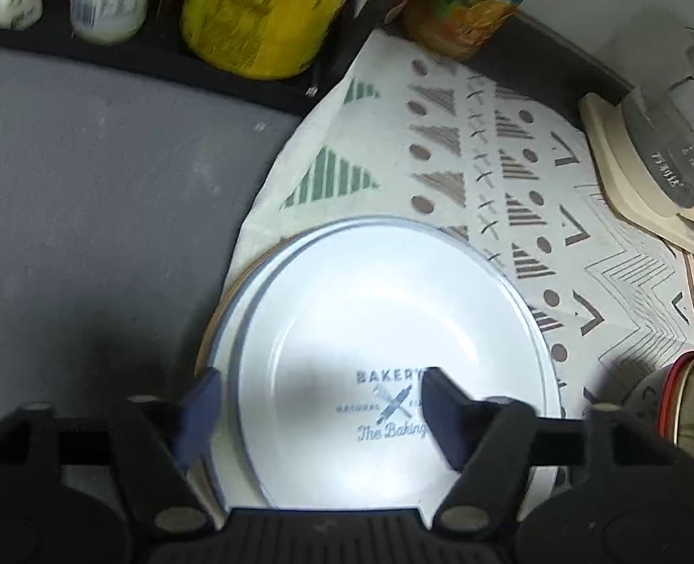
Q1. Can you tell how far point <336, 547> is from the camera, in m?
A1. 0.056 m

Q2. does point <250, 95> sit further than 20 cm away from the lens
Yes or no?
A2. yes

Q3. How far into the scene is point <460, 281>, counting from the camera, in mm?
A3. 284 mm

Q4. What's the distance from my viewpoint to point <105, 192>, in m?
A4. 0.252 m

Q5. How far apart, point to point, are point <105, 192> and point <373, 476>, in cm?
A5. 21.6 cm

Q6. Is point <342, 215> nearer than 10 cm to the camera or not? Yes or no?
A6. no

